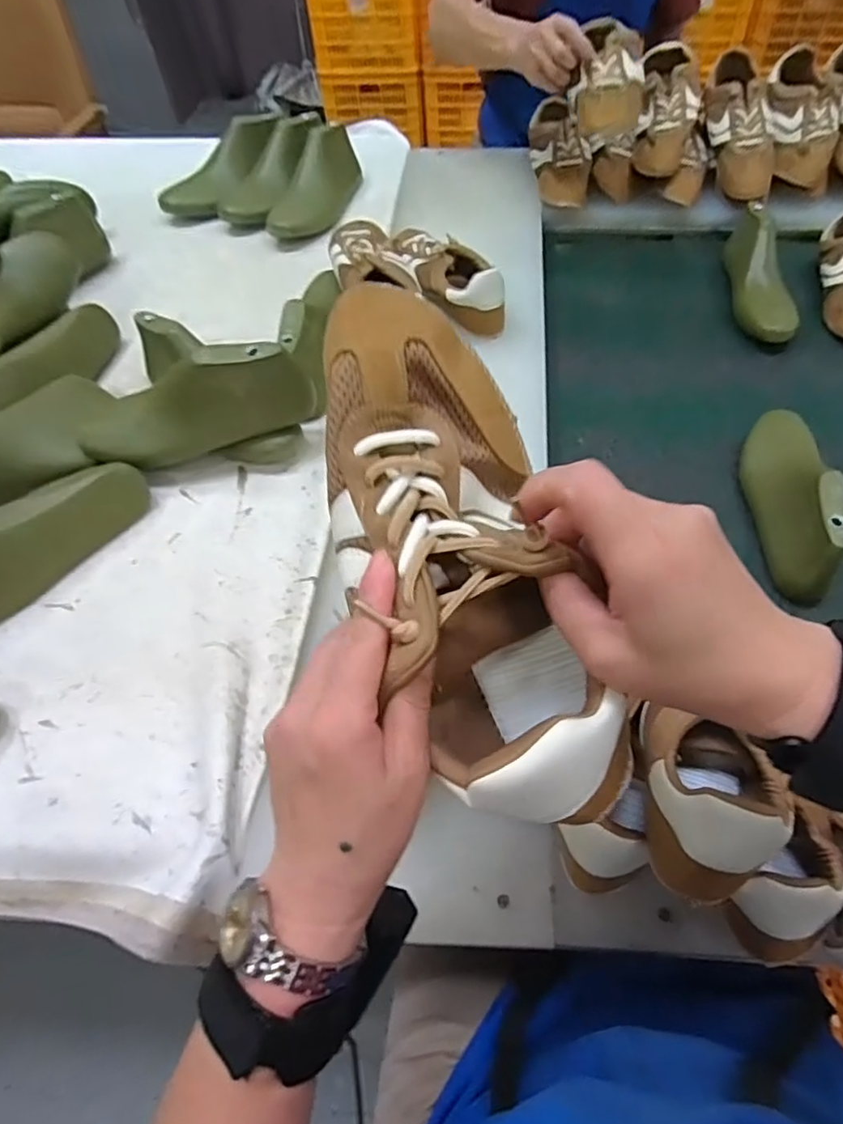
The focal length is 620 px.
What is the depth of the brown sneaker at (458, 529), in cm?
27.7
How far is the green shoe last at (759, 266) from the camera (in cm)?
91.3
